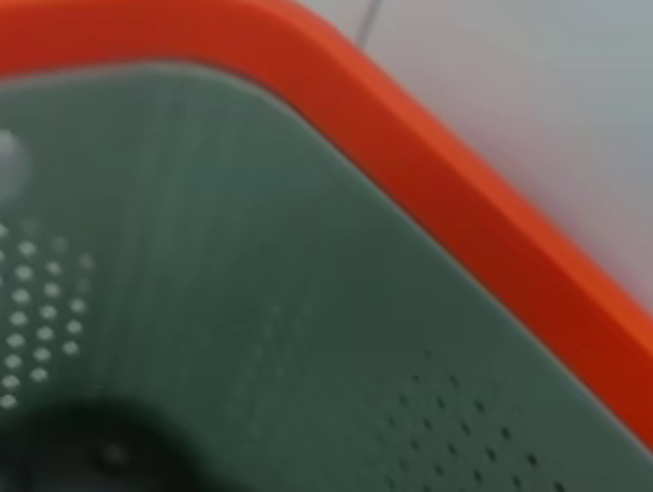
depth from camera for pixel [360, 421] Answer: 0.394 metres
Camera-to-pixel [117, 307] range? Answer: 0.432 metres
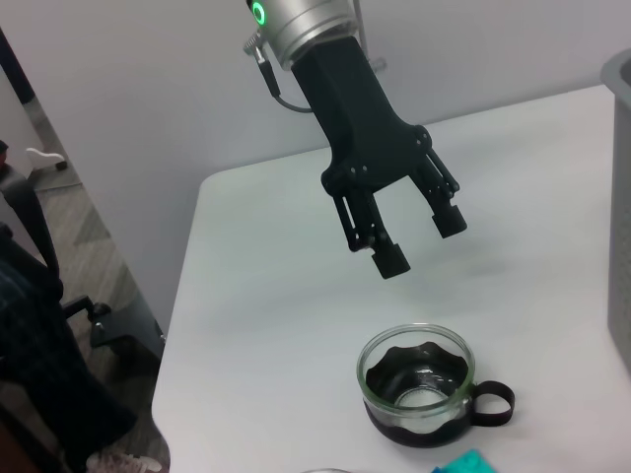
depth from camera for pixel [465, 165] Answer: 0.654 metres
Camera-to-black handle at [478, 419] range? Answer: 0.390 metres
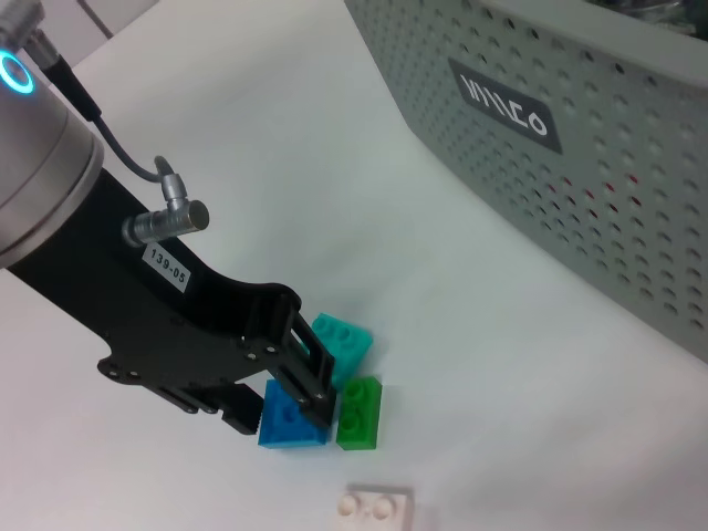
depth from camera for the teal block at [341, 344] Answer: 0.323 metres
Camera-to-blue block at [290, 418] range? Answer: 0.307 metres
